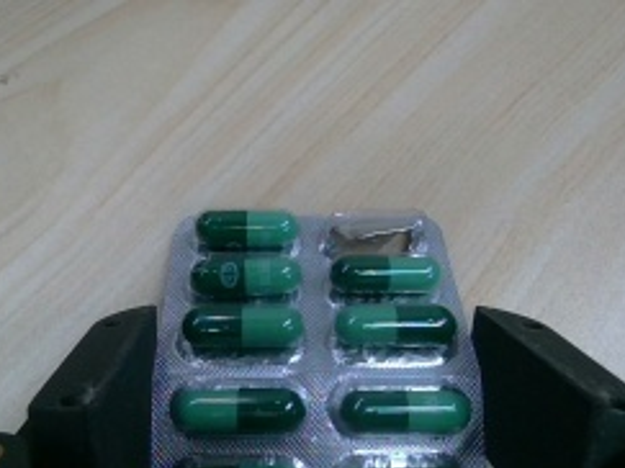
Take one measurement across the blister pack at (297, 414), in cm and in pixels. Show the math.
Real size ≈ 5.1 cm
Endpoints: (153, 414), (482, 414)
Size in pixels = 482 - 153 = 329 px
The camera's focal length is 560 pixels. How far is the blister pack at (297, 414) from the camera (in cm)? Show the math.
Depth = focal length * real size / size in pixels = 560 * 5.1 / 329 = 8.7 cm
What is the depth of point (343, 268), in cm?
9.4
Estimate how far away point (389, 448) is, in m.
0.083
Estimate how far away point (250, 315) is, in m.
0.088
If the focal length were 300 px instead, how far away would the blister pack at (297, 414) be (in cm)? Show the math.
Depth = focal length * real size / size in pixels = 300 * 5.1 / 329 = 4.7 cm
